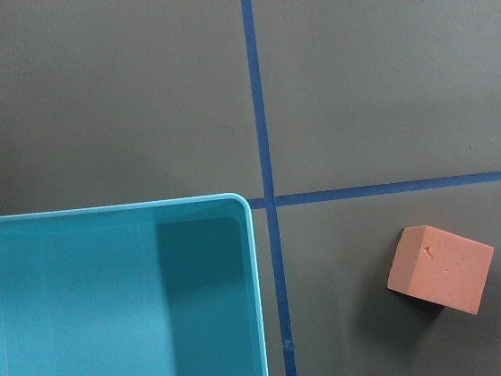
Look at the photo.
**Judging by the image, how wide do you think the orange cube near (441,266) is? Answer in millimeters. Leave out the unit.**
80

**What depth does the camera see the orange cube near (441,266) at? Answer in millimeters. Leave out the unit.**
352

